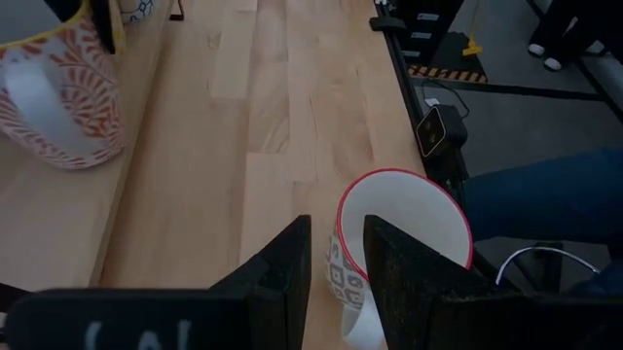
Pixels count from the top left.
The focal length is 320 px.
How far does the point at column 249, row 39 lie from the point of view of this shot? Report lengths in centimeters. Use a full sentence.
Along the camera's viewing axis, the point at column 249, row 39 is 43.8 cm out.
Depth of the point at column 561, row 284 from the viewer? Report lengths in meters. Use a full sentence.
The point at column 561, row 284 is at a depth of 1.186 m.
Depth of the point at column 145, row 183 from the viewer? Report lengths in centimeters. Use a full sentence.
The z-distance from the camera to the point at column 145, row 183 is 29.9 cm.
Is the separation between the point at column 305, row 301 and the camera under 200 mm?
yes
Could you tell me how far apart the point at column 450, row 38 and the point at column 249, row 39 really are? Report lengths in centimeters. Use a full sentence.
As the crow flies, the point at column 450, row 38 to the point at column 249, row 39 is 203.5 cm.
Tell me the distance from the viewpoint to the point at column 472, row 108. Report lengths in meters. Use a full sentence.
The point at column 472, row 108 appears at a camera distance of 1.717 m.
